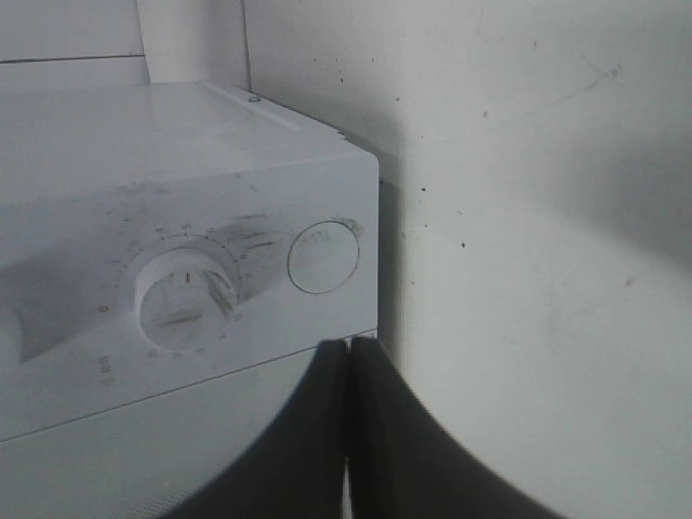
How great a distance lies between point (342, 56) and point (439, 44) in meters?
0.090

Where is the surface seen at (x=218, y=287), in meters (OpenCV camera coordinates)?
(-0.049, 0.019, 0.208)

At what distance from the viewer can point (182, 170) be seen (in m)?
0.215

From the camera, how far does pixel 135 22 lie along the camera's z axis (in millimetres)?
900

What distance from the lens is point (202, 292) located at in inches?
8.12

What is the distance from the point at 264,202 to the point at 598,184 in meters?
0.125

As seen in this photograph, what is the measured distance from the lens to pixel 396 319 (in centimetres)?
29.4

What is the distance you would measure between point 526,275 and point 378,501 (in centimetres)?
14.7

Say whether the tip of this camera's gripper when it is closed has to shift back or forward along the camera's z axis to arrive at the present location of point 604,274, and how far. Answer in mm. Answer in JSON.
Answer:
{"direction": "forward", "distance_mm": 45}

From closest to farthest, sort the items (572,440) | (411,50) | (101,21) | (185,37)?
(572,440)
(411,50)
(185,37)
(101,21)

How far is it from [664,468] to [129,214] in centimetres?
19.4

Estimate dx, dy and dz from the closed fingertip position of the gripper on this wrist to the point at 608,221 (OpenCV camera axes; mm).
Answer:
(77, -36, 41)

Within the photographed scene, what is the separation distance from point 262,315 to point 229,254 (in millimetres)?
35

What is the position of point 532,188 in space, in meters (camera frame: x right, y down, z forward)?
(0.064, -0.017, 0.186)

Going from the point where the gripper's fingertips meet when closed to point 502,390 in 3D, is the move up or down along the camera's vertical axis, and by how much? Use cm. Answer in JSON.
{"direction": "down", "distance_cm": 3.1}

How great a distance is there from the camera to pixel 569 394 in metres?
0.188

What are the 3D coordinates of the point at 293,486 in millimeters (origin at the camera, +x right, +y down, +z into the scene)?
(-6, 30, 65)

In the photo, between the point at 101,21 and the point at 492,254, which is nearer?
the point at 492,254

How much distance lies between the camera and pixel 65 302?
0.201 metres

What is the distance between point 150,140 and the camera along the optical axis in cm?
26.4

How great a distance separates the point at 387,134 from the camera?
0.876 ft

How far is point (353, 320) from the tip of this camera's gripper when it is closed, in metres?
0.147

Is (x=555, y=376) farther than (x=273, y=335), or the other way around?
(x=273, y=335)

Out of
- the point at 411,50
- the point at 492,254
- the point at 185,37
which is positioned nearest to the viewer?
the point at 492,254

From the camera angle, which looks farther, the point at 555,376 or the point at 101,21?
the point at 101,21

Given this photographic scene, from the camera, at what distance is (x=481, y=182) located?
20.9 centimetres
